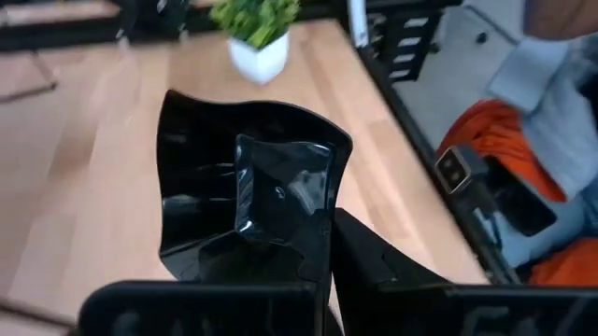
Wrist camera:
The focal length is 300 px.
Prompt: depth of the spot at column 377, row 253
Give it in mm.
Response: 72 mm.

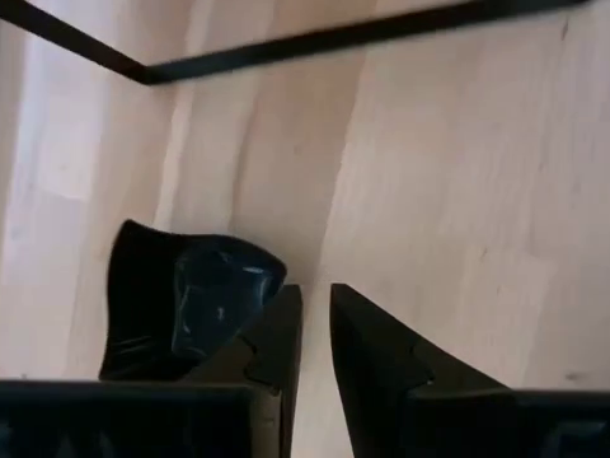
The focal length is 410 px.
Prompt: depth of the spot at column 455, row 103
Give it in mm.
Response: 177 mm.

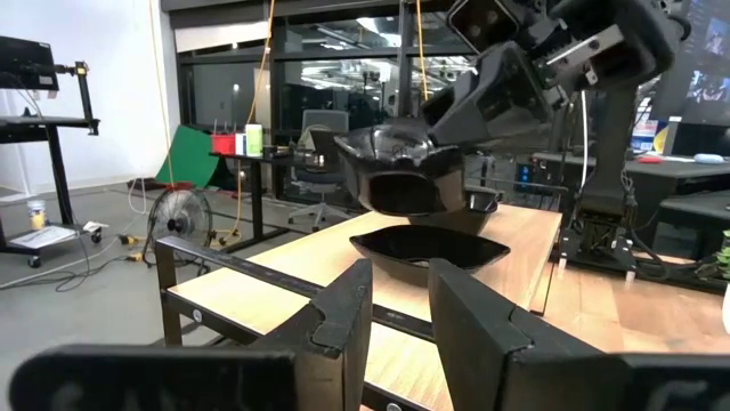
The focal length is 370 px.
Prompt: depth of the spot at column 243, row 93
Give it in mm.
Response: 4740 mm.

